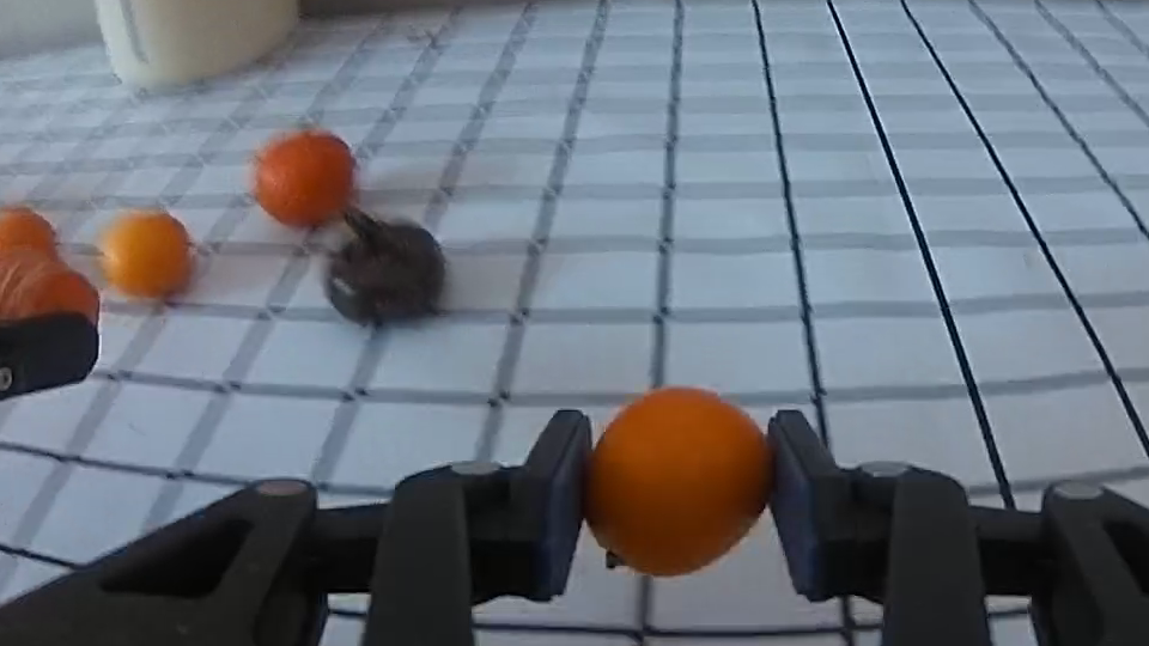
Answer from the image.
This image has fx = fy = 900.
Q: Does the small orange fruit at pixel (685, 468) measure wider than 59 millimetres across? True or false?
A: false
Q: Camera distance of the small round orange at pixel (19, 225)? Use a full sentence.
A: Along the camera's viewing axis, the small round orange at pixel (19, 225) is 299 millimetres out.
Q: Estimate, in the real 3D scene, the distance from the small orange fruit at pixel (685, 468) to the small round orange at pixel (19, 225). Use a full sentence.
A: Measured in 3D, the distance from the small orange fruit at pixel (685, 468) to the small round orange at pixel (19, 225) is 330 millimetres.
